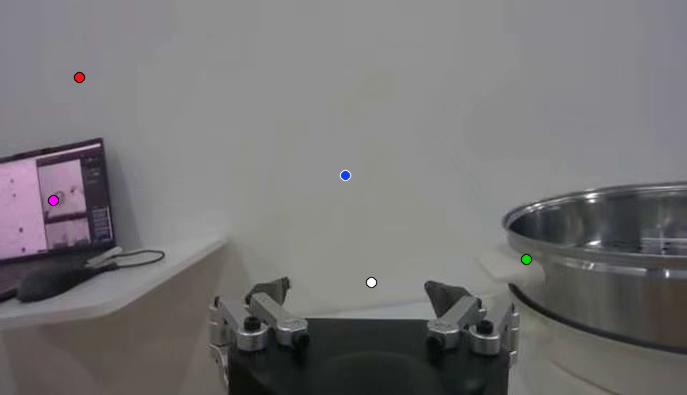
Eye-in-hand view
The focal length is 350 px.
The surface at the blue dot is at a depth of 733 mm.
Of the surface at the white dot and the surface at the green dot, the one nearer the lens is the surface at the green dot.
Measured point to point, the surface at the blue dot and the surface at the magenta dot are 664 mm apart.
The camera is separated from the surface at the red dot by 790 mm.
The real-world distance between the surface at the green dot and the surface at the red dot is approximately 956 mm.
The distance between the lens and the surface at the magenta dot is 789 mm.
